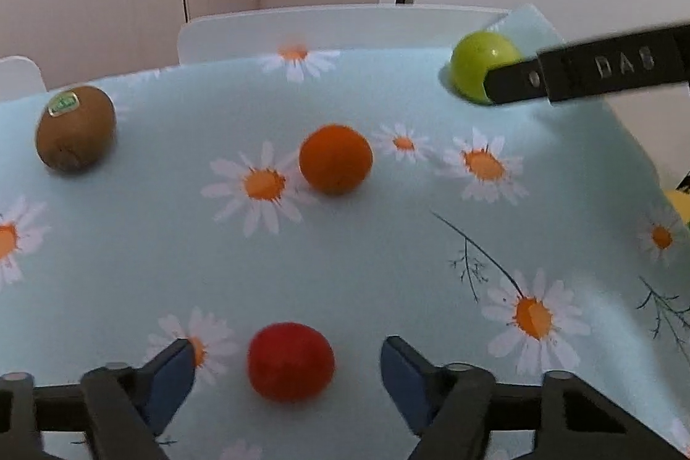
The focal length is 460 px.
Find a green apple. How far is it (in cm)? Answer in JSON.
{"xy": [482, 50], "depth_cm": 27.7}
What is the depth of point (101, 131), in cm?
24.1
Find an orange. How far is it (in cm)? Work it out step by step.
Location: (335, 156)
Edge pixels: (310, 184), (360, 134)
Apparent span = √((360 − 310)² + (184 − 134)²) = 71 px
Actual span ≈ 3.7 cm
Depth = focal length × actual span ÷ apparent span = 460 × 3.7 ÷ 71 = 24.0 cm
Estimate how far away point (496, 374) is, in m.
0.19
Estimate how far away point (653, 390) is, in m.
0.18
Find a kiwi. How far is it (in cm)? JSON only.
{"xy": [74, 134], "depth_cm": 23.1}
